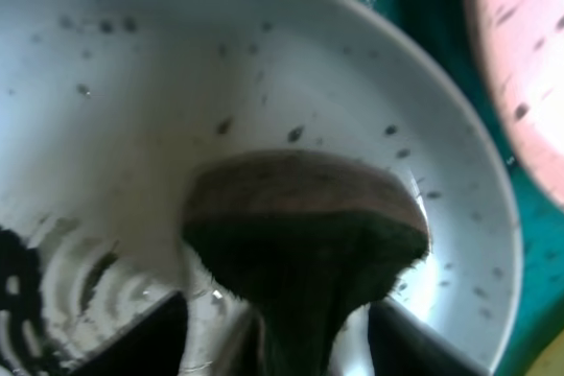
Along the gripper's forward direction, how far do the fingertips have left to the white plate at <96, 88>?
Answer: 0.4 in
Would the tool's pointing direction hit within 2 in of the white plate at <96, 88>?
A. Yes
B. No
Answer: B.
